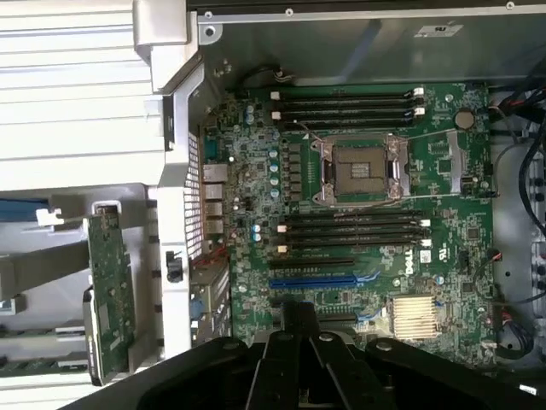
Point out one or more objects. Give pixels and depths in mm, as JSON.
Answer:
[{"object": "motherboard", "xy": [460, 298], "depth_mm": 357}, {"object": "CPU socket", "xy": [359, 170], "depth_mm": 355}]

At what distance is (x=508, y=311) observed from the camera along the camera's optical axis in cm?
36.0

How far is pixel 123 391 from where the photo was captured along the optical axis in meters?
0.08

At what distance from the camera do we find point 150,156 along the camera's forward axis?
1.235ft

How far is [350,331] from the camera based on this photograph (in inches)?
14.07

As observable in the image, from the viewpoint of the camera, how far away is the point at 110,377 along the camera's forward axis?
315 millimetres

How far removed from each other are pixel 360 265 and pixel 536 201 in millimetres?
202

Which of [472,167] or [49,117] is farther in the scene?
[49,117]

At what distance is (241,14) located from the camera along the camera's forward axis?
20.6cm

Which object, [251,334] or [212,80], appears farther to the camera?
[251,334]

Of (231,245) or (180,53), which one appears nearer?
(180,53)

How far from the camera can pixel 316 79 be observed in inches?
13.59

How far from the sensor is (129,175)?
377mm

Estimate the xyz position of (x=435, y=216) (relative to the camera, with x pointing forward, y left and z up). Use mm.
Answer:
(356, -174, -8)

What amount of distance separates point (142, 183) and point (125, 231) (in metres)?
0.06

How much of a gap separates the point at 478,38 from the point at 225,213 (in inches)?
10.48

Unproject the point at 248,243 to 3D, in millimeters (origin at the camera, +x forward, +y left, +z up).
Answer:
(358, 25, -37)

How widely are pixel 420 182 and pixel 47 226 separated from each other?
1.344ft
